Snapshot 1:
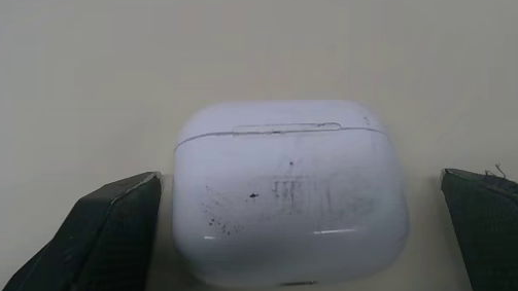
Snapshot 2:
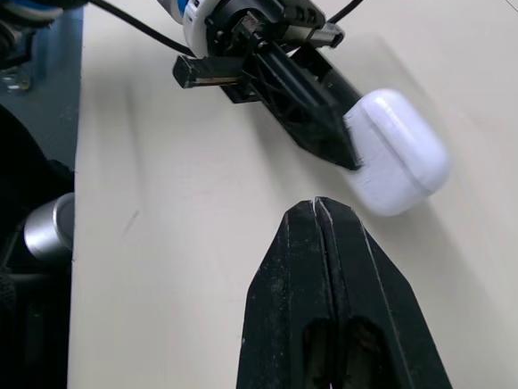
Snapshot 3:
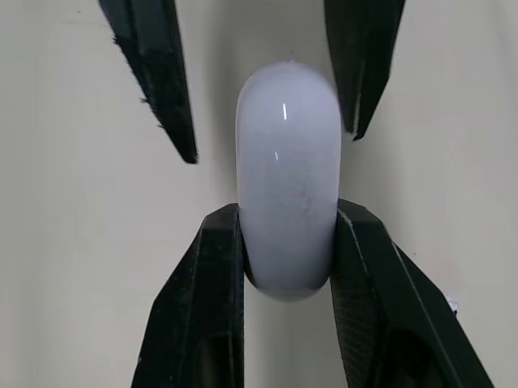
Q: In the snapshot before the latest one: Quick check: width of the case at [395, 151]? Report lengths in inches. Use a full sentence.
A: The case at [395, 151] measures 1.5 inches across.
